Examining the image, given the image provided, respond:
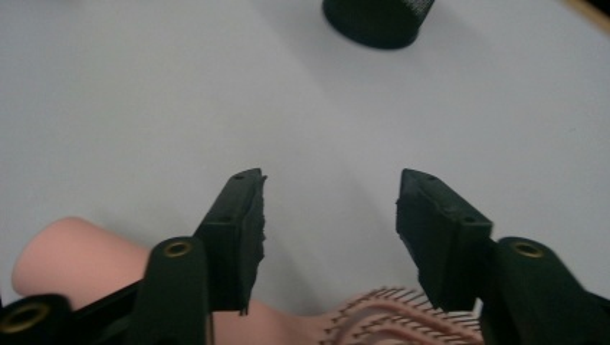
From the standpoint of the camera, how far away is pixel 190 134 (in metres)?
0.164

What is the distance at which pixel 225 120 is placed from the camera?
0.172 metres

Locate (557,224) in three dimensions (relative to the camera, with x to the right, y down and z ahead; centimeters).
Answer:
(14.3, 3.0, 17.5)

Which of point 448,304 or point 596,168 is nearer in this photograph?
point 448,304

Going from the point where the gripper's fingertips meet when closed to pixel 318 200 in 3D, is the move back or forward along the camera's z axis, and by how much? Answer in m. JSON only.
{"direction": "forward", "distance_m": 0.046}

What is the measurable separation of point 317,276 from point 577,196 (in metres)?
0.169

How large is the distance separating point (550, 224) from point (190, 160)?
199 mm

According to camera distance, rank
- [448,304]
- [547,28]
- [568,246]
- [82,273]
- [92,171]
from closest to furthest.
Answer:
[448,304] < [82,273] < [92,171] < [568,246] < [547,28]

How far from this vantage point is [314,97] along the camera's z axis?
0.191m

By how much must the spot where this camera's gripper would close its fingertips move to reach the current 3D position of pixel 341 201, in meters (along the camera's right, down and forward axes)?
(0.010, 0.009, 0.048)

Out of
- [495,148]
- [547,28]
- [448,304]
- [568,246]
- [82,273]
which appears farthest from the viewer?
[547,28]

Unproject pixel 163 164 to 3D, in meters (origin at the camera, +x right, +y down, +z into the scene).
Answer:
(-0.069, -0.004, 0.153)

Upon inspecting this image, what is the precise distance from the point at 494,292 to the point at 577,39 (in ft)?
1.074

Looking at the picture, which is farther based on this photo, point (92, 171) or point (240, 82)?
point (240, 82)

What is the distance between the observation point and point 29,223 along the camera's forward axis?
0.130m

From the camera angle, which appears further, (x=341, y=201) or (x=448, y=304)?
(x=341, y=201)

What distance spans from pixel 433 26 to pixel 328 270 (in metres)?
0.216

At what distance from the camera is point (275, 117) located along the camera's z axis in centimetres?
17.9

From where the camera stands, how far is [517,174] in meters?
0.188

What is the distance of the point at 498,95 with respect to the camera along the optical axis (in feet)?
0.725

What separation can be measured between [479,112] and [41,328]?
23.5 cm

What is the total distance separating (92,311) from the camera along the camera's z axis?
0.057 metres

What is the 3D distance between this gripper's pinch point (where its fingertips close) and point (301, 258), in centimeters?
4.6

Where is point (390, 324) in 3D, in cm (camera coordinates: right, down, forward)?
(3.2, 5.7, 11.7)

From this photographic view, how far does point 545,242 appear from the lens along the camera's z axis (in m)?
0.168

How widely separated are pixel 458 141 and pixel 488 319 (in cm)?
14.9

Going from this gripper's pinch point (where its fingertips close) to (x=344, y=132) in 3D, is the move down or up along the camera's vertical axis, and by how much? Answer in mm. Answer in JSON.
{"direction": "up", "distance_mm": 30}
